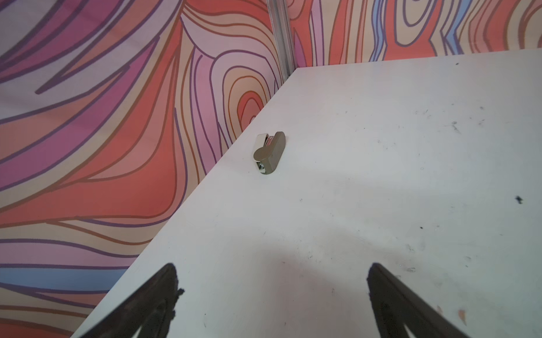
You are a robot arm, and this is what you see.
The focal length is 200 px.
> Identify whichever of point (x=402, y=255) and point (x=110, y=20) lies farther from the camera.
Between point (x=110, y=20) and point (x=402, y=255), the one that lies farther from the camera is point (x=110, y=20).
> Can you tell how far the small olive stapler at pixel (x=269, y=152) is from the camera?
The small olive stapler at pixel (x=269, y=152) lies at roughly 0.264 m from the camera.
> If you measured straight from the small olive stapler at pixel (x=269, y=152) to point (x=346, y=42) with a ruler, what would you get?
The direct distance between the small olive stapler at pixel (x=269, y=152) and point (x=346, y=42) works out to 0.365 m.
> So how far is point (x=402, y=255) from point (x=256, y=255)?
From point (x=402, y=255) to point (x=256, y=255) it is 0.132 m.
